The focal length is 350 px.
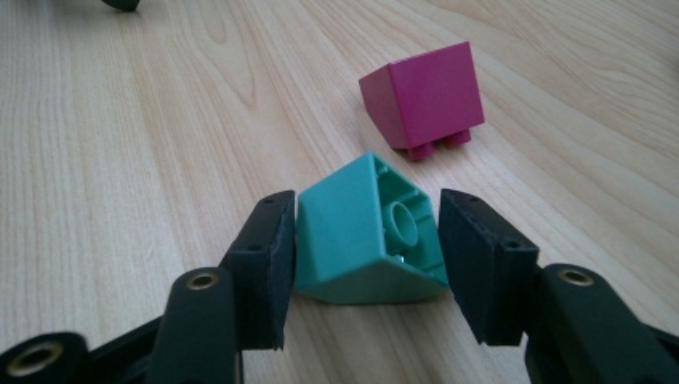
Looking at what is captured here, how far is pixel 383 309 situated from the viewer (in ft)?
0.335

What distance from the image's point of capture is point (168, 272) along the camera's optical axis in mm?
107

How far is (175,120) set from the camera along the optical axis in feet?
0.462

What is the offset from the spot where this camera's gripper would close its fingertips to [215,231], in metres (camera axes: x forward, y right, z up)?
(0.003, -0.050, -0.004)

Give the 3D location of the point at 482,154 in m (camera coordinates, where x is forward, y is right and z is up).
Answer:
(0.132, 0.055, 0.015)

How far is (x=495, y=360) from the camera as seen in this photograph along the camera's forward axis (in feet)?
0.311

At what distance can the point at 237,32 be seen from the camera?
0.565 ft

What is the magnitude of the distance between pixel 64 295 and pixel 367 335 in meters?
0.091

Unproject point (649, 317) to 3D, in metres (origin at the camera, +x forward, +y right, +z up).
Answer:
(0.101, 0.091, -0.036)

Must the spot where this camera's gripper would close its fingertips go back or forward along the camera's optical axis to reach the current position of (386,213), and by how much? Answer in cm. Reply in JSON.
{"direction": "back", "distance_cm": 3.2}

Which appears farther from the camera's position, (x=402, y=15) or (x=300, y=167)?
(x=402, y=15)

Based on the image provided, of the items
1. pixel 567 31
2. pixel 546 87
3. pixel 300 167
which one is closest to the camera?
pixel 300 167

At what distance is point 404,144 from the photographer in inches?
4.78

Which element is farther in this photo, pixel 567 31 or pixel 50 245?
pixel 567 31

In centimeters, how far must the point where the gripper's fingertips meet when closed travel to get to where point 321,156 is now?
3.3

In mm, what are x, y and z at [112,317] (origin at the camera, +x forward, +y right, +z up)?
(100, -66, -36)

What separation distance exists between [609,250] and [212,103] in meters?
0.156

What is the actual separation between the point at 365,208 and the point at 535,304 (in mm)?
38

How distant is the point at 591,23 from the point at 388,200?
0.169 m

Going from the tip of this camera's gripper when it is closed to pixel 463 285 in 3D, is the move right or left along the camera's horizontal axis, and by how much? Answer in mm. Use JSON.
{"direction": "right", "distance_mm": 20}

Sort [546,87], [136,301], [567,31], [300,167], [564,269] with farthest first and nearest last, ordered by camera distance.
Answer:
[567,31], [546,87], [300,167], [136,301], [564,269]

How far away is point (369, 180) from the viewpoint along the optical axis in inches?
3.00

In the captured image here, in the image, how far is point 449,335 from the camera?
0.322 feet

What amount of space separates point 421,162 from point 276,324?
8.4 cm

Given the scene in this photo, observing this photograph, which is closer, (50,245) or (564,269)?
(564,269)

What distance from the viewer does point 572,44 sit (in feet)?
0.549

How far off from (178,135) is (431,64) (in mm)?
98
